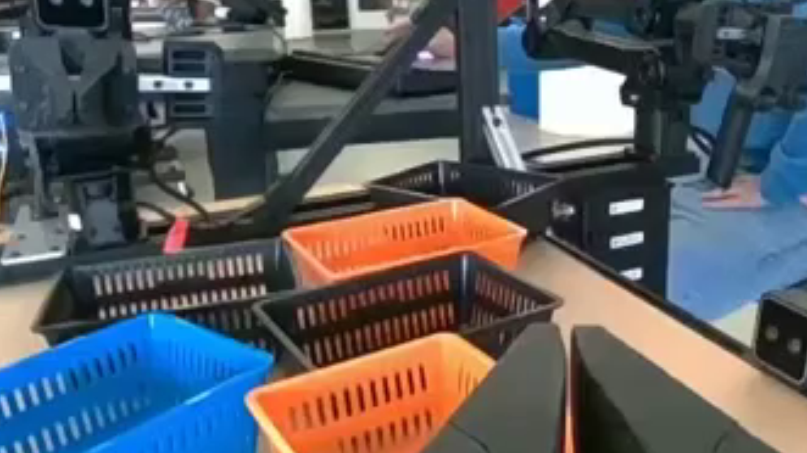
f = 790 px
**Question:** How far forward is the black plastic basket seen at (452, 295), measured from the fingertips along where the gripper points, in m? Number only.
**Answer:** 0.395

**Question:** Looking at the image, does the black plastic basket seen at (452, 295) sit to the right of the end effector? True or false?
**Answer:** False.

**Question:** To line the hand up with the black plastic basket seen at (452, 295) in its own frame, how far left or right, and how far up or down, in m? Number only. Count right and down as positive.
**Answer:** -0.041, 0.179

